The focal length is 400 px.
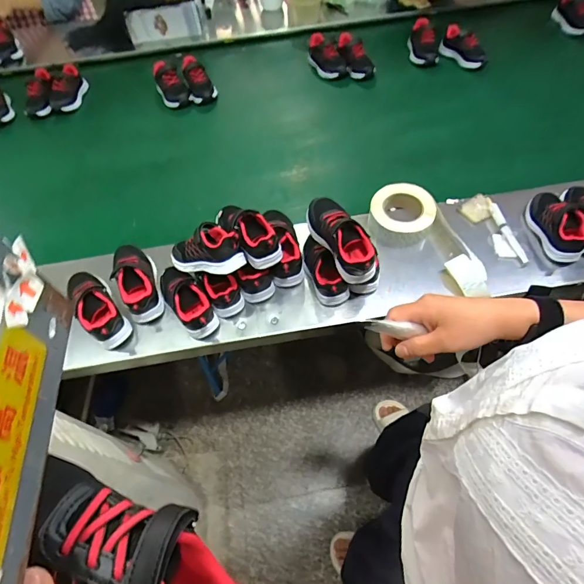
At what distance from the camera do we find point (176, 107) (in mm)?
1108

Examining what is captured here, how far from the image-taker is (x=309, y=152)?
3.316ft

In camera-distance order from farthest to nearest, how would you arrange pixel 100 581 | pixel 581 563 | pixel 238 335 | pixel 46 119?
pixel 46 119 → pixel 238 335 → pixel 100 581 → pixel 581 563

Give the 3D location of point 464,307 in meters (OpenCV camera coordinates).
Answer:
(0.175, 0.016, 0.404)

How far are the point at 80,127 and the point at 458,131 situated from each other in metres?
1.030

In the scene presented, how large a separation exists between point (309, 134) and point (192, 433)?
97.5cm

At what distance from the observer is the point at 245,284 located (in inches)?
28.04

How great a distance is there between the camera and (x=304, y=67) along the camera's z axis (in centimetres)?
118.0

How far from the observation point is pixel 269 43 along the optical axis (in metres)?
1.282

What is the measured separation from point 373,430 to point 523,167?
2.972ft

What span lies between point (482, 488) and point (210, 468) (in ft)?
3.849

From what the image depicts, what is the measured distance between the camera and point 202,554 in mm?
229

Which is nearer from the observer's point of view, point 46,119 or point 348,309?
point 348,309

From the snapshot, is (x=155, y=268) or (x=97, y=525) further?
(x=155, y=268)

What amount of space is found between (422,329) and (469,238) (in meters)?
0.438

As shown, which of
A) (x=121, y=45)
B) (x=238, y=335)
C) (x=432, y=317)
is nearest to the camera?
(x=432, y=317)

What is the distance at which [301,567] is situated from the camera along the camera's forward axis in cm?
110.8

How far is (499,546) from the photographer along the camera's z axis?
0.187 metres

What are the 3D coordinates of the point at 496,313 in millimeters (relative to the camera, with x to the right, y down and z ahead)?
(202, 22, 394)

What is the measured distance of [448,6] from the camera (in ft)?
3.805

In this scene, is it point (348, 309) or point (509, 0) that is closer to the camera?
point (348, 309)

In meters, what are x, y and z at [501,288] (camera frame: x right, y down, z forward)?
(0.391, -0.006, 0.743)

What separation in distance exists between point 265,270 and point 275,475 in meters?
0.809
